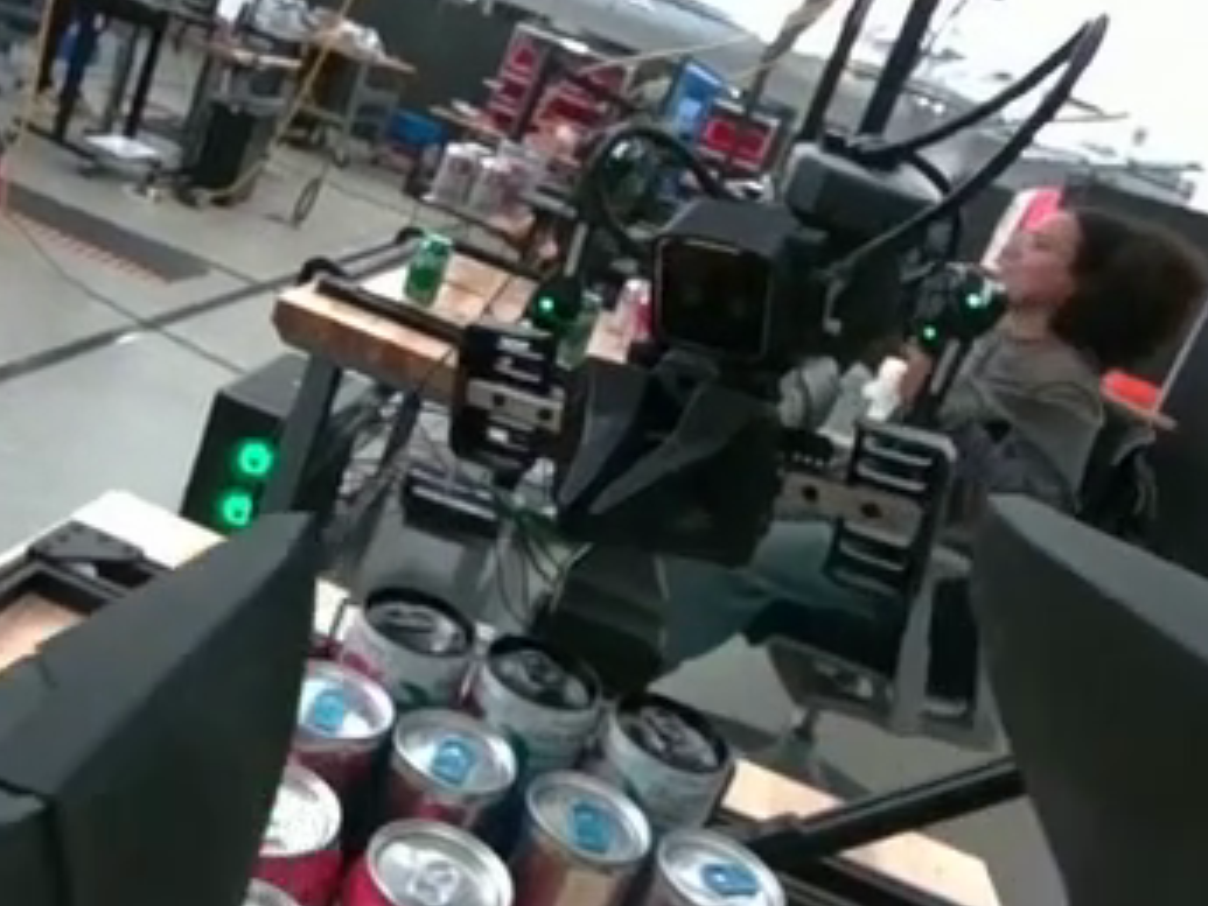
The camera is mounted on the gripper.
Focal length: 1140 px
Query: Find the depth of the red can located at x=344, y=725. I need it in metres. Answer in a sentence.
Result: From the lens, the red can located at x=344, y=725 is about 0.453 metres away.
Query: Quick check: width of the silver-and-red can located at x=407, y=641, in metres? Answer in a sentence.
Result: The silver-and-red can located at x=407, y=641 is roughly 0.055 metres across.
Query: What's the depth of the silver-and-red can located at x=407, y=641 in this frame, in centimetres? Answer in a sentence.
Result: Seen from the camera, the silver-and-red can located at x=407, y=641 lies at a depth of 49.5 centimetres.
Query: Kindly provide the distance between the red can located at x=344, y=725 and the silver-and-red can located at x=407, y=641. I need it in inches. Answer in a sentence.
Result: The actual distance between the red can located at x=344, y=725 and the silver-and-red can located at x=407, y=641 is close to 2.1 inches.
